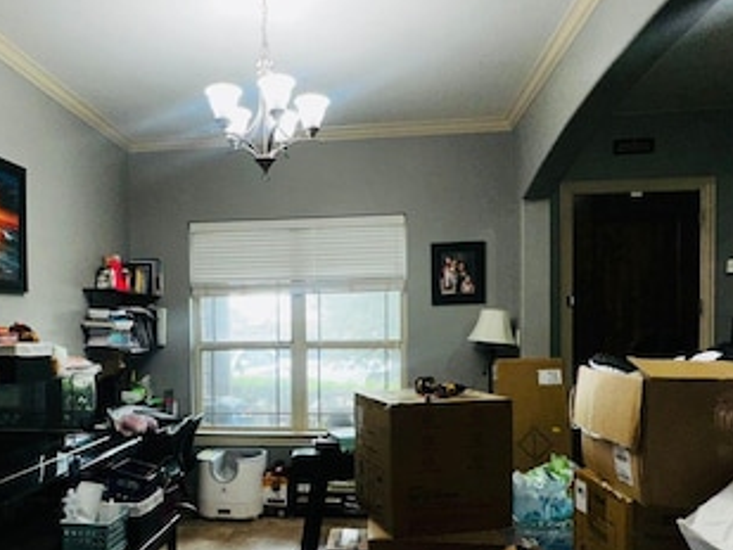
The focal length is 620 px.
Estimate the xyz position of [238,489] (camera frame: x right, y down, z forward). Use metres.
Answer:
(-0.94, 1.57, 4.22)

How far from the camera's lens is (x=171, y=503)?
9.20ft

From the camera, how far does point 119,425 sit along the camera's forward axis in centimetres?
331

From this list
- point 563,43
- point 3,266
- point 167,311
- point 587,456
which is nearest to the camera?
point 587,456

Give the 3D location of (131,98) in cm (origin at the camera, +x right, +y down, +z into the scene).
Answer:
(-154, -111, 398)

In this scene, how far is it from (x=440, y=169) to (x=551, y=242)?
3.20 ft

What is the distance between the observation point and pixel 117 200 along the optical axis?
463 cm

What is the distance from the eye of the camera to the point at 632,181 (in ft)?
16.0

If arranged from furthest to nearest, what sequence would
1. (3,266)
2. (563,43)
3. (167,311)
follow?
(167,311) → (563,43) → (3,266)

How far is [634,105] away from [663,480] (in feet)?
11.6

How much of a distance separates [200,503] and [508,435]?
2793mm

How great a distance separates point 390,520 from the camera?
7.46 ft

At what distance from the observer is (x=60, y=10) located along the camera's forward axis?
9.57ft

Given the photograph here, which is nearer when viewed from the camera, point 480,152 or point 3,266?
point 3,266

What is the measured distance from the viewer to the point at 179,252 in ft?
15.9

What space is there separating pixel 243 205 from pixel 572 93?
250cm

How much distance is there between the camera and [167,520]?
269cm

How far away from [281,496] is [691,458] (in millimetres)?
3222

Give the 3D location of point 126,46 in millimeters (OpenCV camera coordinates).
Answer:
(-1290, -1187, 3309)

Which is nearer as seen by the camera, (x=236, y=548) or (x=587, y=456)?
(x=587, y=456)

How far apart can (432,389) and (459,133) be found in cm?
280

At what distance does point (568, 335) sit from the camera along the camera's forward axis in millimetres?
4819

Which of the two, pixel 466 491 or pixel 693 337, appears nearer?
pixel 466 491
